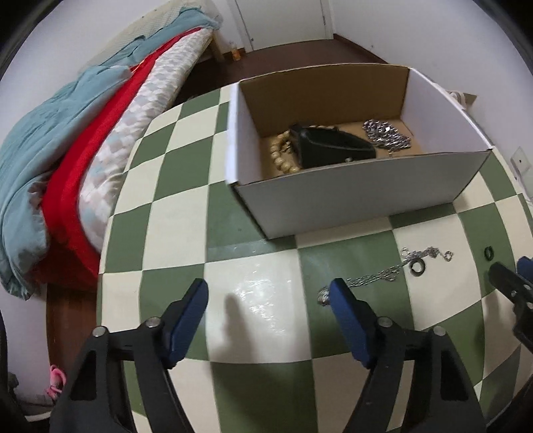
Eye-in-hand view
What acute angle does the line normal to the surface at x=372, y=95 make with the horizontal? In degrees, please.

4

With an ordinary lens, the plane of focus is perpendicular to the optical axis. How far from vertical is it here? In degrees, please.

60

